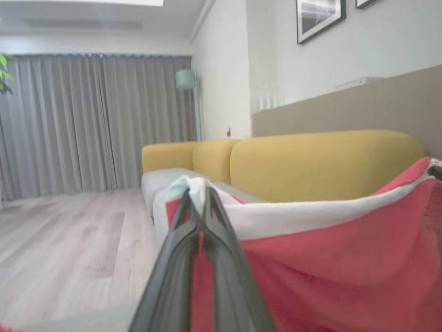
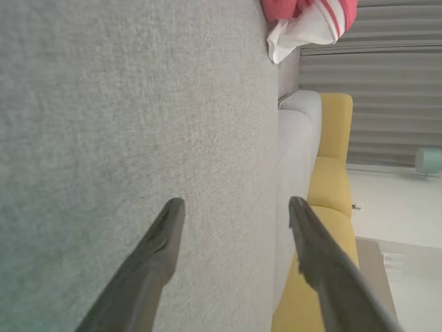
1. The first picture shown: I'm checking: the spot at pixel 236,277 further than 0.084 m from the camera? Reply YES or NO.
NO
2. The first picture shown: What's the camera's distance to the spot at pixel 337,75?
1.55 m
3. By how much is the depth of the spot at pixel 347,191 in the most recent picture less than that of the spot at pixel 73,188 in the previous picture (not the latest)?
1.24 m
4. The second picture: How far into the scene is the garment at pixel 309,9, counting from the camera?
0.25 m
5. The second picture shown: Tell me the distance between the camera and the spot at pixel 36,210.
0.08 m
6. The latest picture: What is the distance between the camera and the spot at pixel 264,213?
0.29 m
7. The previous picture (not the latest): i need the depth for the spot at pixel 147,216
2.03 m
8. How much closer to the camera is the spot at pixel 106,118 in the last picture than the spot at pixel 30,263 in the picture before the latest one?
1.12 m
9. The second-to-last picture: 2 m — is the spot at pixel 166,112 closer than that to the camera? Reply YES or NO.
NO
